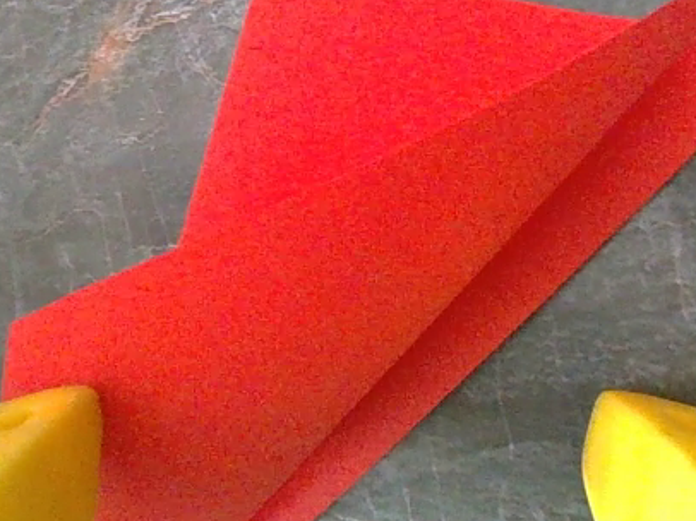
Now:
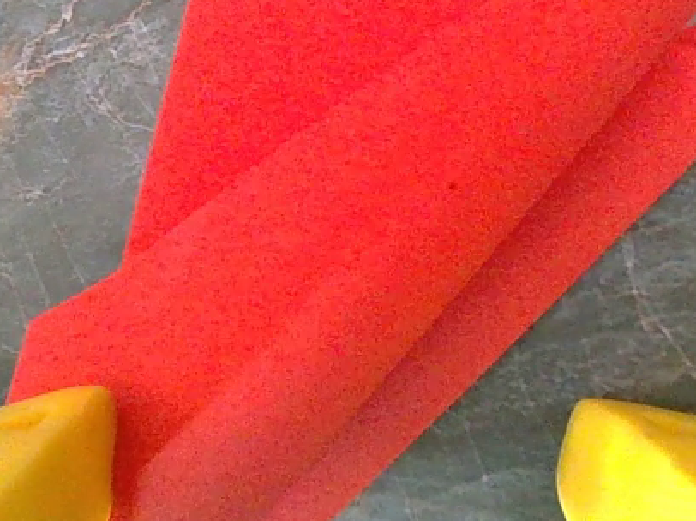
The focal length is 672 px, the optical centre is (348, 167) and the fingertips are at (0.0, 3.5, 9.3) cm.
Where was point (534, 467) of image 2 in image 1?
[560, 441]
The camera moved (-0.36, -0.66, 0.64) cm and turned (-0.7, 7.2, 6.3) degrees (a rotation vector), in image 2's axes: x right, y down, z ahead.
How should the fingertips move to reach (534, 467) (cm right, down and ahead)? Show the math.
Match in image 1: (560, 441)
Lens distortion: small
With the camera's turn undone = (560, 441) rotated by (0.7, -7.2, -6.3) degrees = (497, 403)
Parallax in y = 403 - 467 = -64 px
Pixels from centre = 403 - 167 = 236 px
Depth = (focal length × move down - pixels from centre × move ahead) / parallax = (672 × (-0.66) - 236 × 0.64) / (-64) = (-443.52 - 151.04) / (-64) = -594.56 / (-64) = 9.3 cm
Right of the camera = (x - centre x) × depth / focal length = (534 - 348) × 9.3 / 672 = 2.6 cm
Down from the camera = (y - centre y) × depth / focal length = (467 - 167) × 9.3 / 672 = 4.2 cm
From the fingertips = (right, down, depth) - fingertips = (2.6, 4.2, 9.3) - (0.0, 3.5, 9.3) = (2.6, 0.7, 0.0) cm
Between the fingers? maybe
